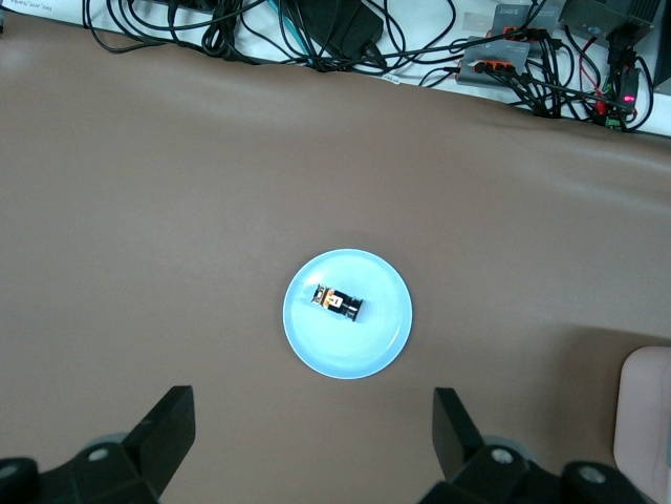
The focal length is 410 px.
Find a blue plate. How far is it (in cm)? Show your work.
Location: (343, 349)
Opposite edges: (347, 249), (347, 378)
Size in the image = 378 - 249 = 129 px
Actual size ≈ 18.5 cm
Distance = focal length · actual size / size in the image = 410 · 18.5 / 129 = 58.8 cm
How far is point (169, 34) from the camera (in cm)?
64.9
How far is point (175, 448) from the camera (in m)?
0.135
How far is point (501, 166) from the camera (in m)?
0.621
